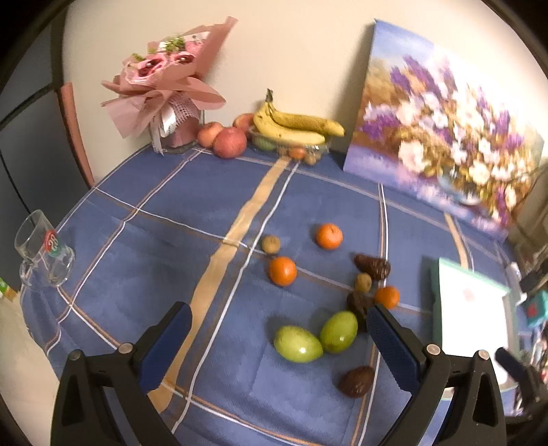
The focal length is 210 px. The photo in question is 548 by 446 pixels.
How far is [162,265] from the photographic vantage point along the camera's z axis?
262 millimetres

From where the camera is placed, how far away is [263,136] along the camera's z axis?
0.427 meters

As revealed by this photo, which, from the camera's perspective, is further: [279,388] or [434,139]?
[434,139]

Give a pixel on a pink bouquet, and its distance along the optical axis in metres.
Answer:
[168, 89], 0.268 metres

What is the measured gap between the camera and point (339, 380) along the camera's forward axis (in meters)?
0.192

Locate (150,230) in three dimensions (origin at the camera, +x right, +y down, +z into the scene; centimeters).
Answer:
(-20.4, -1.6, 29.7)

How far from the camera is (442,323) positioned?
0.680 feet

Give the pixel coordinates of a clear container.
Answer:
[318, 151]

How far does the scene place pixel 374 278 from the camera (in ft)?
0.882

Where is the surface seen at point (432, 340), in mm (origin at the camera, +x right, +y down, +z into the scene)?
(226, 146, 219)

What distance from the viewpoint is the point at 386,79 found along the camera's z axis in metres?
0.299

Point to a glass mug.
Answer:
[45,252]

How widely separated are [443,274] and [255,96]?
0.592m

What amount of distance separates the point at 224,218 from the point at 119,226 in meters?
0.198

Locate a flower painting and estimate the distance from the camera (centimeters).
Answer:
(442, 130), 31.3 centimeters

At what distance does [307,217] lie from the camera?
0.343m

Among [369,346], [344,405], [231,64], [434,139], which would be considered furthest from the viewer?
[231,64]

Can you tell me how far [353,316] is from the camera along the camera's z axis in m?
0.215

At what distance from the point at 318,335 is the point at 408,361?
6.93 inches

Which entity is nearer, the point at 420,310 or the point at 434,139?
the point at 420,310

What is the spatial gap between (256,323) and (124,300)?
181 mm
